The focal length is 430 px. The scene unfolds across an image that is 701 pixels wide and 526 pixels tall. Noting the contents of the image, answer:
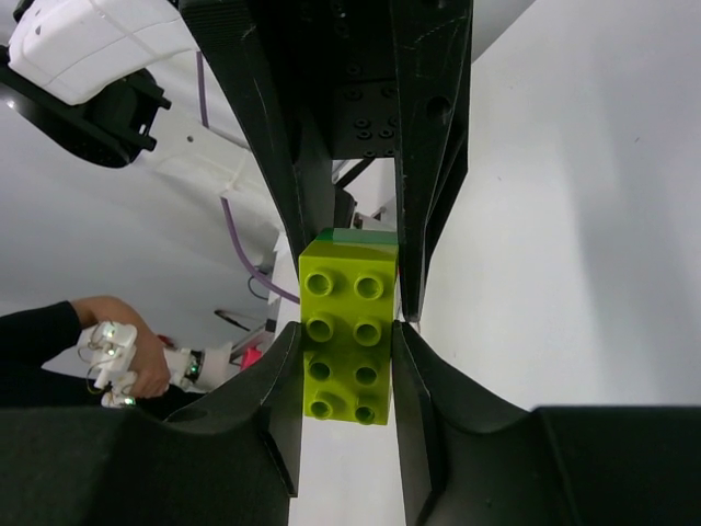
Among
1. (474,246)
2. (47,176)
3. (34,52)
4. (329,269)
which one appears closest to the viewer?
(329,269)

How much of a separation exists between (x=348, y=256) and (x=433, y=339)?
0.387 meters

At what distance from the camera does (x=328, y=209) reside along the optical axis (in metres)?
0.193

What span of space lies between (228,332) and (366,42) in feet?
6.785

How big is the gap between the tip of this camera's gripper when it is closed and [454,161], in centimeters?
8.0

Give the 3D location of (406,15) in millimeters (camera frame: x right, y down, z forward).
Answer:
(14, -70, 119)

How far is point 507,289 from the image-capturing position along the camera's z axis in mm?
427

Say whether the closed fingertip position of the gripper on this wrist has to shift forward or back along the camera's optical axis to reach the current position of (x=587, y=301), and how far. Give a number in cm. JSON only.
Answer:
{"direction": "forward", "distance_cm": 19.8}

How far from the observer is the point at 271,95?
14.2 centimetres

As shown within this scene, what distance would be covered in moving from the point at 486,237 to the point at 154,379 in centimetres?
86.4

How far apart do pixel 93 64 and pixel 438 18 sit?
0.949 ft

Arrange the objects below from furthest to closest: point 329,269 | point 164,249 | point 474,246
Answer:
point 164,249
point 474,246
point 329,269

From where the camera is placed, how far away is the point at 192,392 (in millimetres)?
1167

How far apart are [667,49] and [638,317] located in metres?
0.229

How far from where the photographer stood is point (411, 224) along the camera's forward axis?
154 millimetres

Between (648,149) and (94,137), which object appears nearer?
(648,149)

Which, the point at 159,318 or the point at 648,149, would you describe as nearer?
the point at 648,149

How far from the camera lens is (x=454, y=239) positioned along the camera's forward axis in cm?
52.9

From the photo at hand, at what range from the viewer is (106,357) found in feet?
3.114

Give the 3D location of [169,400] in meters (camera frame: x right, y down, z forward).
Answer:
(-0.481, 0.336, 1.087)

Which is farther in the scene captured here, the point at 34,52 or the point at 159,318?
the point at 159,318

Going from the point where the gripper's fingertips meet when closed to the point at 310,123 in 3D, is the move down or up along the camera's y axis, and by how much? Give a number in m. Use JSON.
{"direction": "up", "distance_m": 0.079}

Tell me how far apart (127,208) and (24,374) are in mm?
498

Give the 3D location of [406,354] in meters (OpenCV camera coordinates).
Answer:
(0.012, 0.021, 0.108)

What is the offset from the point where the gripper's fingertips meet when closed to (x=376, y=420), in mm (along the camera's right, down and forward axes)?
(9, 32, 1)

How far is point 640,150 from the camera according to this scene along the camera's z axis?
0.348m

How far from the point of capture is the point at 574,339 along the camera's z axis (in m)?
0.348
